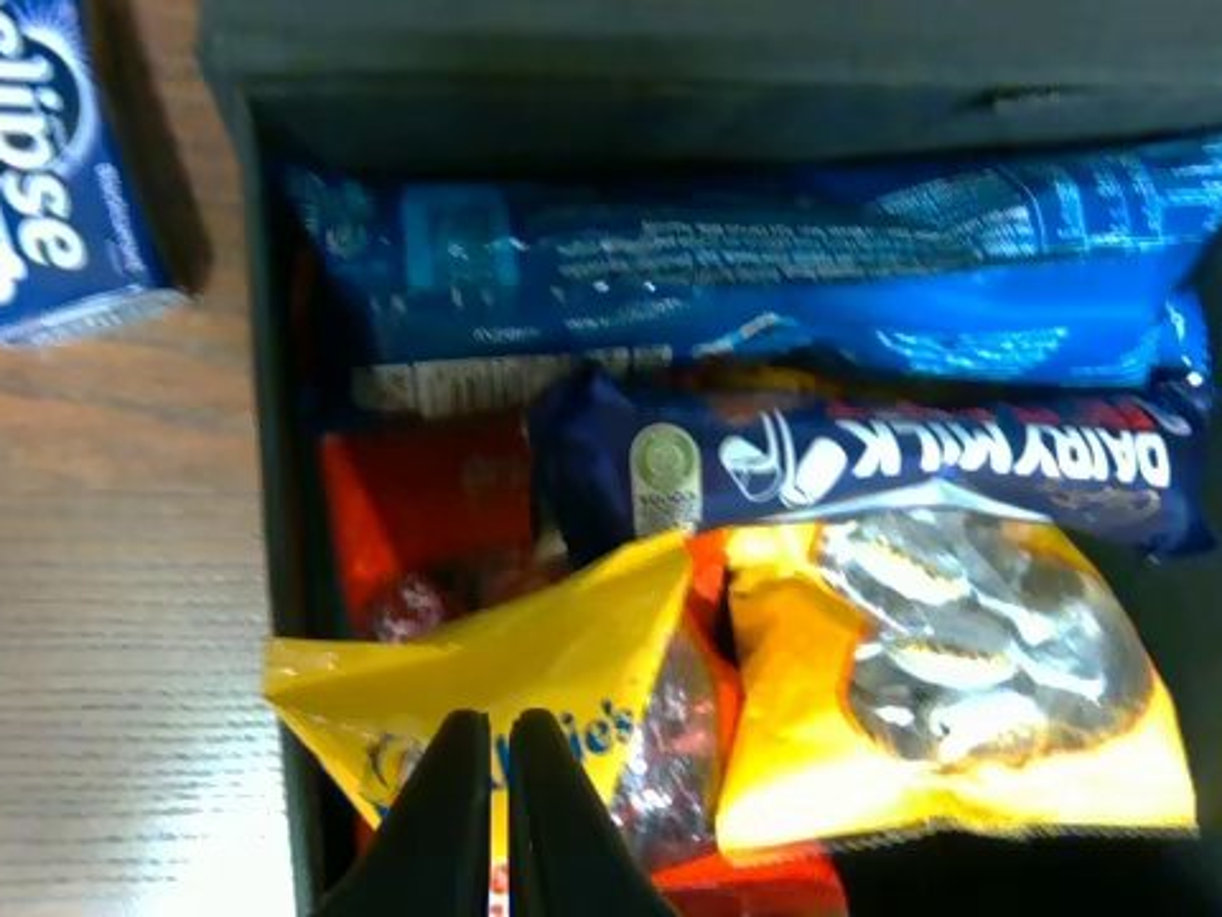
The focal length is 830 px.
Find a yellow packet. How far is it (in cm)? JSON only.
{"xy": [961, 709], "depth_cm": 16.8}
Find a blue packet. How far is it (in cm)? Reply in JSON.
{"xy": [655, 459], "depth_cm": 13.3}
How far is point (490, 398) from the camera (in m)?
0.143
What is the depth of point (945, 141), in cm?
14.1
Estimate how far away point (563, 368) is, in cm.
13.8
